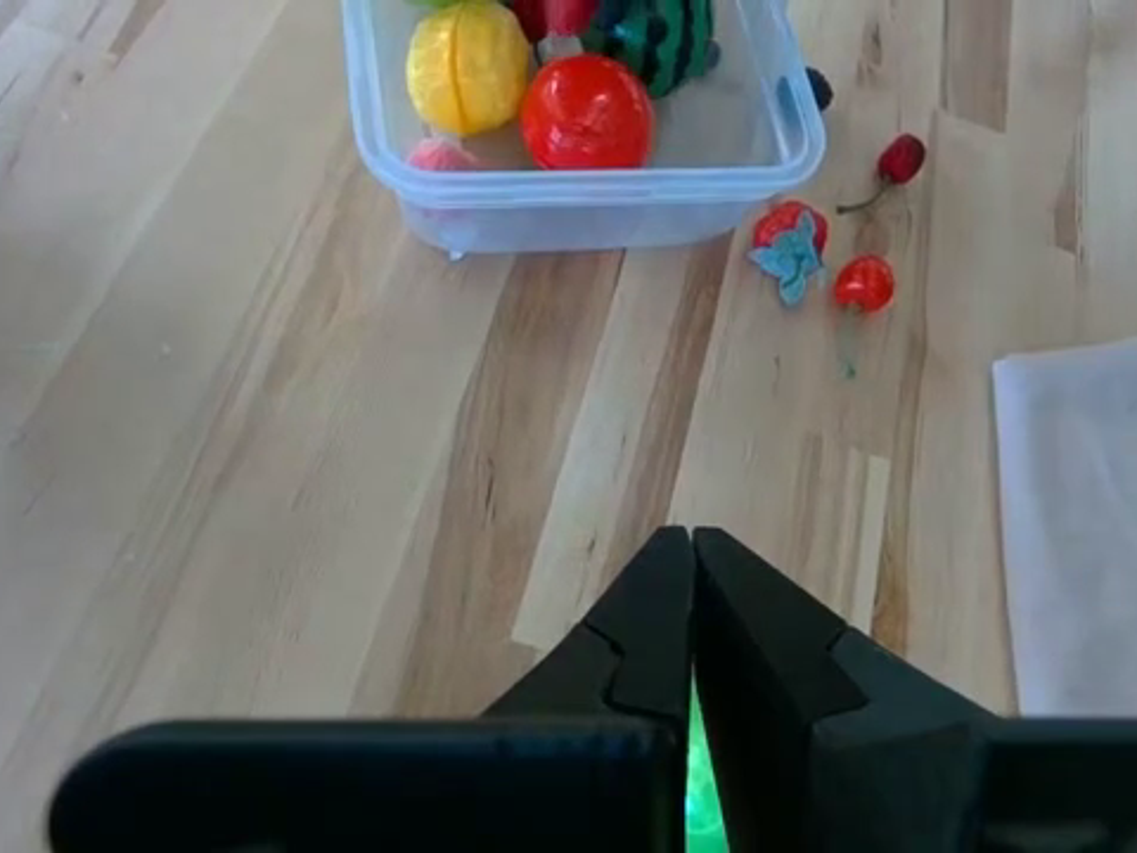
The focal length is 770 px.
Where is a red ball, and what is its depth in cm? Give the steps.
Position in the image: (588, 110)
Opposite edges: (522, 112), (652, 112)
Apparent span = 652 - 522 = 130 px
Actual span: about 5.3 cm
Distance = focal length * actual span / apparent span = 770 * 5.3 / 130 = 31.4 cm
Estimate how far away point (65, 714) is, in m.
0.226
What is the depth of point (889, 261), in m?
0.358
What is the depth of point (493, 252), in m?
0.313
